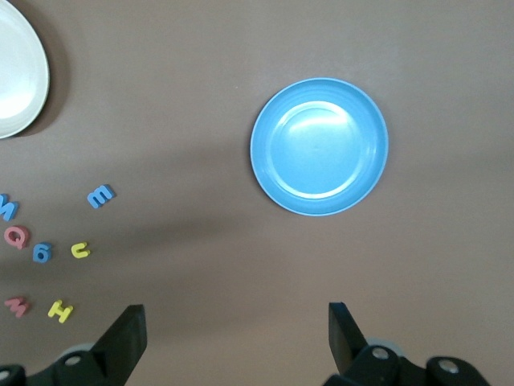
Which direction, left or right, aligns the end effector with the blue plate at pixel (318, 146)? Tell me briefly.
Right, that's it.

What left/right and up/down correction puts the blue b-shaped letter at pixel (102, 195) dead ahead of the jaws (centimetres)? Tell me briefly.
22.9 cm left and 2.2 cm up, then it's aligned.

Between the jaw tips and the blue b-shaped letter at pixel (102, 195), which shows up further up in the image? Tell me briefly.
In the image, the blue b-shaped letter at pixel (102, 195) appears further up.

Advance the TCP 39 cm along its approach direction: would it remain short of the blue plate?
no

